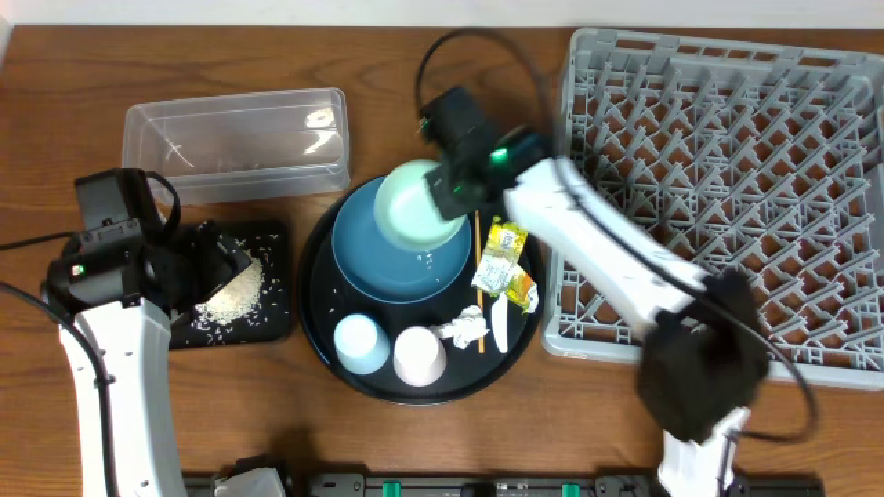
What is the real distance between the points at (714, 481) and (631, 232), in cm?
28.5
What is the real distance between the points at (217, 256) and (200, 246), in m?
0.020
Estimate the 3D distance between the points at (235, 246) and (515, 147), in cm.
32.0
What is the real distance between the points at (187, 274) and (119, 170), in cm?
11.5
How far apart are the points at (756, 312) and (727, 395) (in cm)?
7.1
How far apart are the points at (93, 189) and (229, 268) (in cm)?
16.2
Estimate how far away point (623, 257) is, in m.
0.499
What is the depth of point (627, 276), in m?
0.490
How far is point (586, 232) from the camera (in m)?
0.520
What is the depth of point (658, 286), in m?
0.478
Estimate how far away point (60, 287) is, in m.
0.469
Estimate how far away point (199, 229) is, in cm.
65.9
